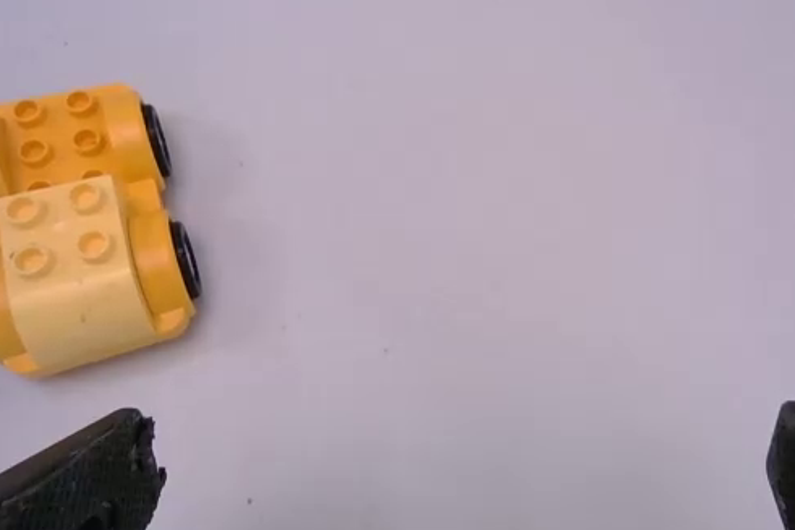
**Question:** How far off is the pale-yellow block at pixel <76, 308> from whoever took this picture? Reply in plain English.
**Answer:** The pale-yellow block at pixel <76, 308> sits 17.7 centimetres from the camera.

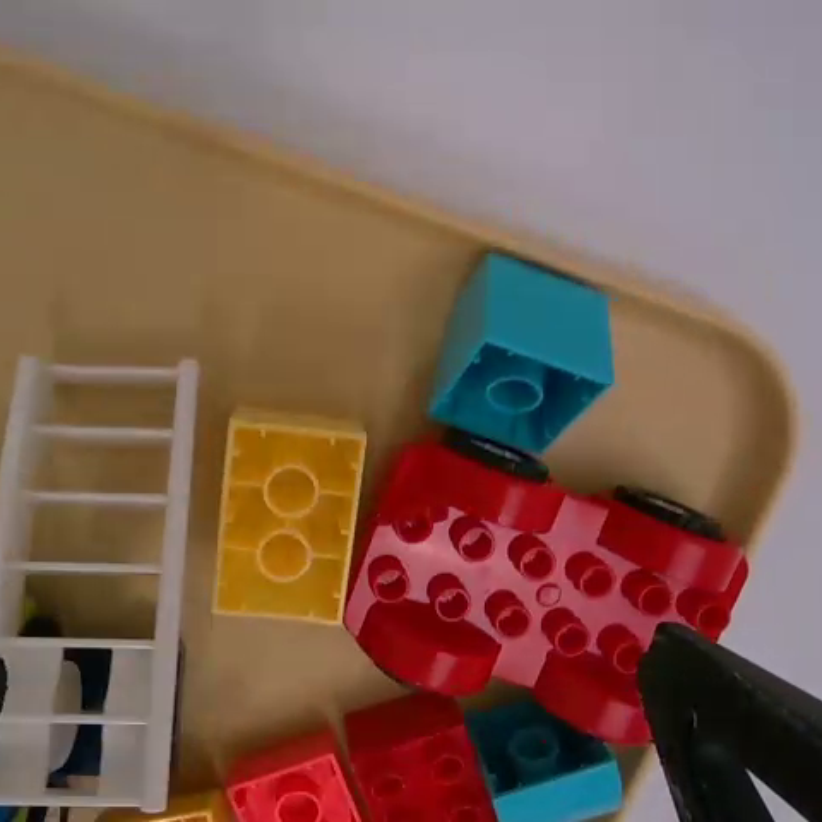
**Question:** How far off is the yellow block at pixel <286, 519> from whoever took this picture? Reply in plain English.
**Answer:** The yellow block at pixel <286, 519> sits 16.4 centimetres from the camera.

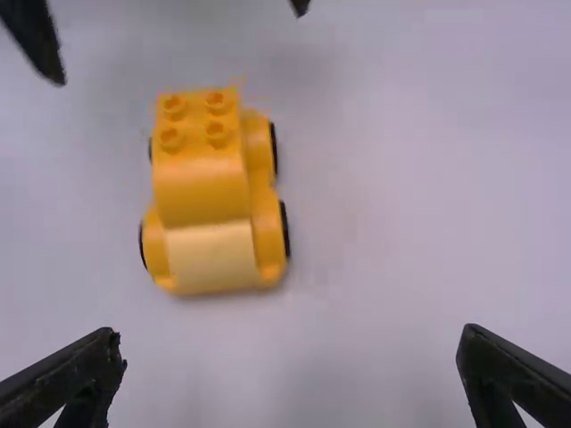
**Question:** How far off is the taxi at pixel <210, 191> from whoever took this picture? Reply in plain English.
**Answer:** The taxi at pixel <210, 191> sits 12.6 centimetres from the camera.

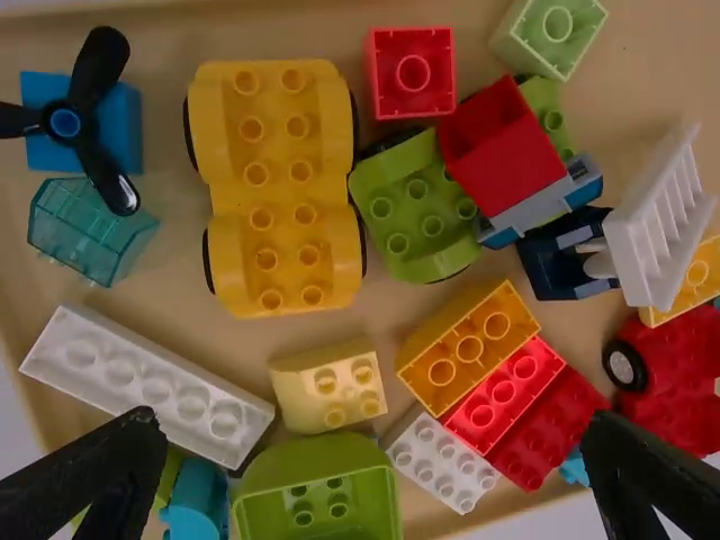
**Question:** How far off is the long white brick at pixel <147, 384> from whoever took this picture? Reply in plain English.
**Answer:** The long white brick at pixel <147, 384> sits 18.1 centimetres from the camera.

